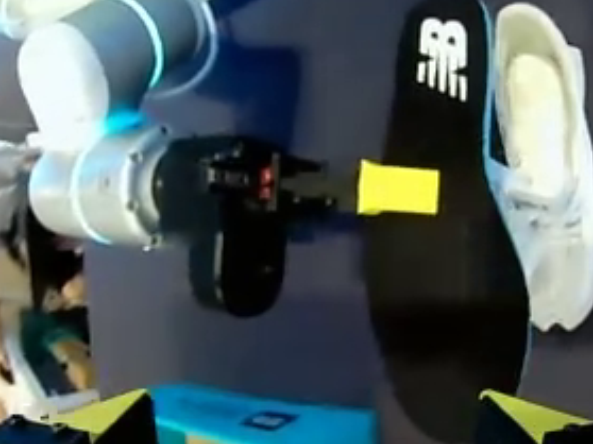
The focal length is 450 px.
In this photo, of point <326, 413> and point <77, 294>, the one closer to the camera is point <326, 413>.
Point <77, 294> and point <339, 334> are 1323 mm apart.
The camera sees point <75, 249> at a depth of 1399 mm.
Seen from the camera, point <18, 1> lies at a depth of 367 mm.
